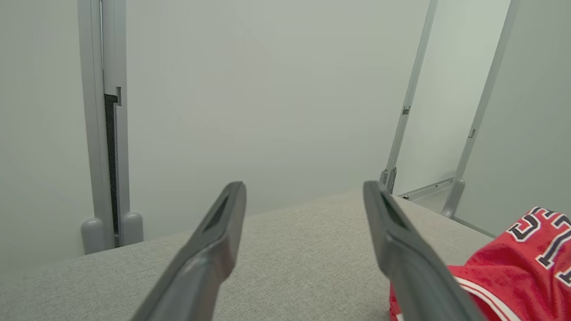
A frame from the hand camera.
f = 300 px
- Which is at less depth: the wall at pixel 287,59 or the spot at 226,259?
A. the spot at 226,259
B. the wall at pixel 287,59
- A.
